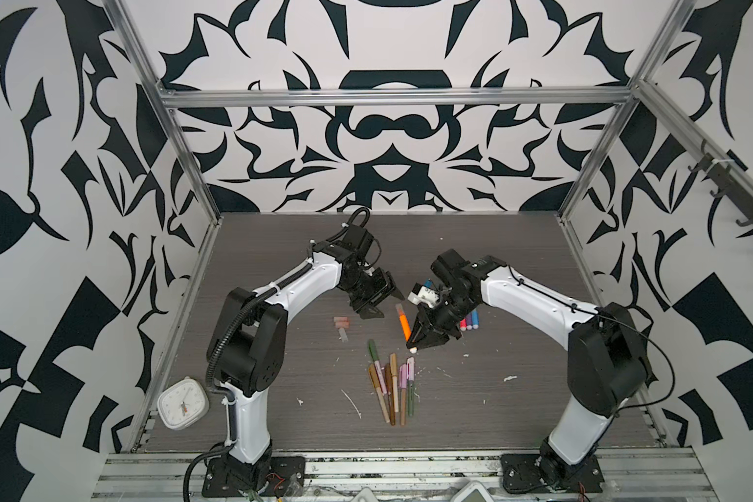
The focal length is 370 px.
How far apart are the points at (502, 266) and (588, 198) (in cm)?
70.0
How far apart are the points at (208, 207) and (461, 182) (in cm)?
82.9
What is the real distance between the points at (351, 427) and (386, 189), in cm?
71.1
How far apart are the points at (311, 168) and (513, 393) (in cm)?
84.2
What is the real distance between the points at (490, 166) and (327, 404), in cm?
82.3
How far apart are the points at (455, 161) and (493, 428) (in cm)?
73.3
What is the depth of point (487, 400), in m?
0.851
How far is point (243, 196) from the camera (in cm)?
122.2
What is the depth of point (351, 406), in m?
0.846
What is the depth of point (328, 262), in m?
0.657
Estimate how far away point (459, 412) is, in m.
0.841
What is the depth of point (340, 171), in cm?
114.9
